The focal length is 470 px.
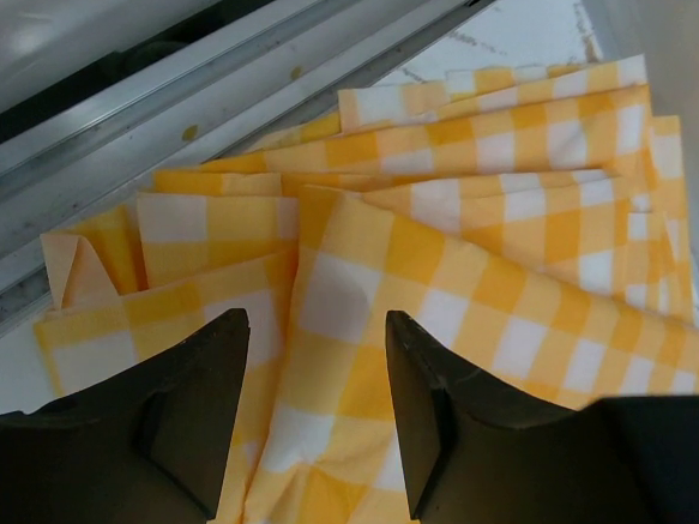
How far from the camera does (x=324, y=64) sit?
0.194 metres

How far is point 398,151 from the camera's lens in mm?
202

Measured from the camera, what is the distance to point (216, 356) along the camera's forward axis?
10.8 cm

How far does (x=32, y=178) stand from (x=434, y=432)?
152 mm

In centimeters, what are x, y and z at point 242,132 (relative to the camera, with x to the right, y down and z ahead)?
(-4.1, -5.0, 18.1)

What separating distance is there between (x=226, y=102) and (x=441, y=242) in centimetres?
9.9

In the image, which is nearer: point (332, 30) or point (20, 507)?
point (20, 507)

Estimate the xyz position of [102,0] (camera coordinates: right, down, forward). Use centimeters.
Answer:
(-8.1, -8.5, 14.9)

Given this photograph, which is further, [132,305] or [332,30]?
[332,30]

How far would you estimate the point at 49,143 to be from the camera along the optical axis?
15.5 centimetres

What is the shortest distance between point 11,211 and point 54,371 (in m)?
0.054

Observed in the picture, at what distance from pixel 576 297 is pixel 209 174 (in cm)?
17.2

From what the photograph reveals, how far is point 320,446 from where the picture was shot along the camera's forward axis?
0.164 metres

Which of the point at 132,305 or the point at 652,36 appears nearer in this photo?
the point at 132,305

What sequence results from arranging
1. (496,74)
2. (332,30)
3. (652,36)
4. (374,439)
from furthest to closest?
(652,36) → (496,74) → (332,30) → (374,439)

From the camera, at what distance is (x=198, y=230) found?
6.38 inches

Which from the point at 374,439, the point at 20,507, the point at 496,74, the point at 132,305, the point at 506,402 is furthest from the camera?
the point at 496,74

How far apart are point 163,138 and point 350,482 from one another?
145 mm

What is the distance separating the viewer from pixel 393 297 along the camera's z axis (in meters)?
0.168

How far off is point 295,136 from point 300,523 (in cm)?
14.7

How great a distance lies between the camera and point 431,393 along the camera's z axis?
0.268ft

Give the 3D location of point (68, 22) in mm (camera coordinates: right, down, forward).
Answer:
(-89, -76, 145)

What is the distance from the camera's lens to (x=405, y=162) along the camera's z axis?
20.3 centimetres
